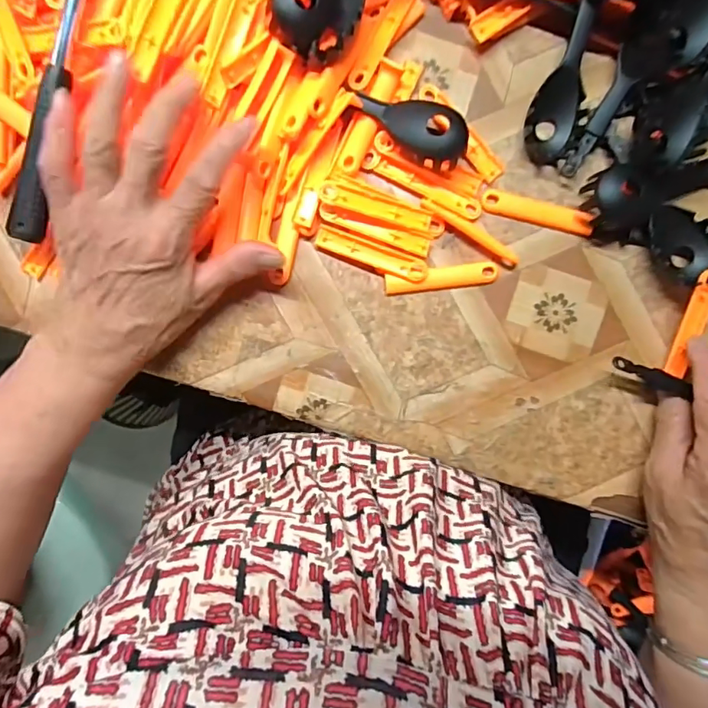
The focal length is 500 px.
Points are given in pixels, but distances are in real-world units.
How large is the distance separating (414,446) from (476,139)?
210 mm

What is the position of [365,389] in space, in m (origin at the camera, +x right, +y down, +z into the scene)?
(0.008, 0.024, 0.341)

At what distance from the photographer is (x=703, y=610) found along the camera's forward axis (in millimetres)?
311

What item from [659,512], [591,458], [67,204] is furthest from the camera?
[591,458]

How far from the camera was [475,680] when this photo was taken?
0.19 m

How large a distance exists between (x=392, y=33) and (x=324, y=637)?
1.130ft

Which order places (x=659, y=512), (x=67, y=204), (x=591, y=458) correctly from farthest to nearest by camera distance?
(x=591, y=458)
(x=659, y=512)
(x=67, y=204)

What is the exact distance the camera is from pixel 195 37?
303 millimetres

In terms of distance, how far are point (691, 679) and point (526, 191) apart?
12.98 inches

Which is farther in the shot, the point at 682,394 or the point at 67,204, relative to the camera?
the point at 682,394

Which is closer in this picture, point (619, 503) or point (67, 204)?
point (67, 204)

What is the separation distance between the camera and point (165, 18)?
0.958ft

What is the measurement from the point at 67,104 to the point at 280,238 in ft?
0.46

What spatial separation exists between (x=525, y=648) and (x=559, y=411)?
0.576ft

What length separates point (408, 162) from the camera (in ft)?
1.08

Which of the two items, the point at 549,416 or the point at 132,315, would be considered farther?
the point at 549,416

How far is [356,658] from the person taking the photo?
0.19 metres

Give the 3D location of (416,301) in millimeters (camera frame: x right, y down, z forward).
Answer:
(43, -36, 341)

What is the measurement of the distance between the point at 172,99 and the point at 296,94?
0.259 feet

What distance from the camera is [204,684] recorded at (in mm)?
175

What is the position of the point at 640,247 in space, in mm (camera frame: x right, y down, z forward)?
(195, -73, 340)

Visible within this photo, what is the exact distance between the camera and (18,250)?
0.33m

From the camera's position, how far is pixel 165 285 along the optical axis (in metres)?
0.29
